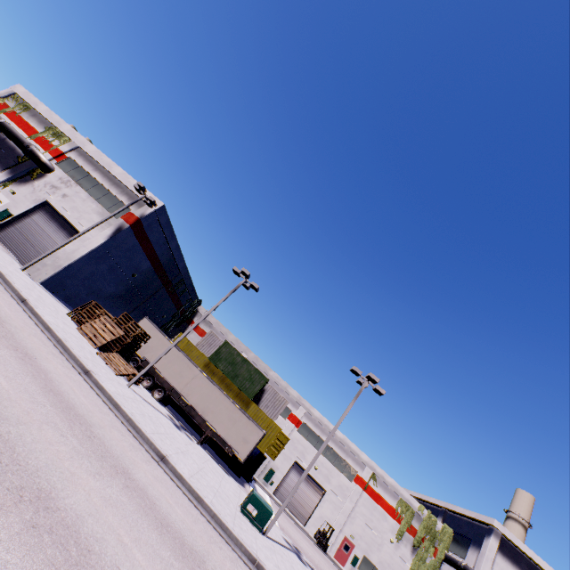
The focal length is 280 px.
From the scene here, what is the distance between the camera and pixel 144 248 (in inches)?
1059

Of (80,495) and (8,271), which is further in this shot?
(8,271)

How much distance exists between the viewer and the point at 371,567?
3241cm

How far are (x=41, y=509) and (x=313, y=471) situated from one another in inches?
1491

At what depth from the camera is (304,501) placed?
114ft

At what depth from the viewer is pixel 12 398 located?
6516 mm

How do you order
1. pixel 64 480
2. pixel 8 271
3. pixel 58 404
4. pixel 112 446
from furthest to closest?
pixel 8 271, pixel 112 446, pixel 58 404, pixel 64 480

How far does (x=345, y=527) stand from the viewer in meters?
33.7

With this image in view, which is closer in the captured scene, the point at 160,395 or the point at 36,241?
the point at 160,395

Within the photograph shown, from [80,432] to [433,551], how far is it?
145ft

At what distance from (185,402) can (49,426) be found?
1564 cm

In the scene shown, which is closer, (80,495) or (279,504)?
(80,495)

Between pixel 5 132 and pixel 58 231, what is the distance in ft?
38.2

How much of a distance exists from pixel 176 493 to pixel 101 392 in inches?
210

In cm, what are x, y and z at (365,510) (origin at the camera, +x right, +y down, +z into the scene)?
(982, 2750, 3472)

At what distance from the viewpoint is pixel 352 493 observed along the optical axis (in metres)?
35.2

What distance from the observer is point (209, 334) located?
34.1m

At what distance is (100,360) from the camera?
53.0ft

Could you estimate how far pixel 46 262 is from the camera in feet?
70.4

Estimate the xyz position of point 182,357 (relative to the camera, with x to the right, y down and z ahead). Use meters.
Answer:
(-9.29, 6.55, 25.73)

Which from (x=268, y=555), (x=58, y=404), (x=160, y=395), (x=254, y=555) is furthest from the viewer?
(x=160, y=395)

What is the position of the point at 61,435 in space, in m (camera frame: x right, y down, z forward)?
(-5.47, 3.68, 6.99)

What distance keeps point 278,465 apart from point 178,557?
33.3m
